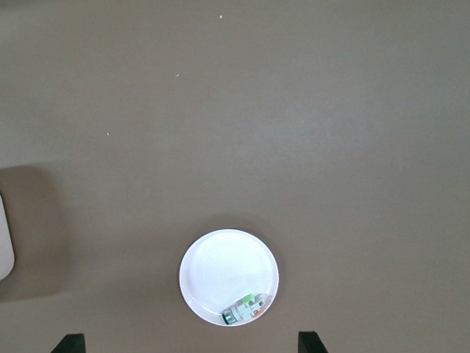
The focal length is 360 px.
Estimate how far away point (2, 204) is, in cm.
68.3
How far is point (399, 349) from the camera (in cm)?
67.7
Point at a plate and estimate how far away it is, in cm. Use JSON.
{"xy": [227, 266], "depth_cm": 67.4}
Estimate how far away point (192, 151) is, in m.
0.664
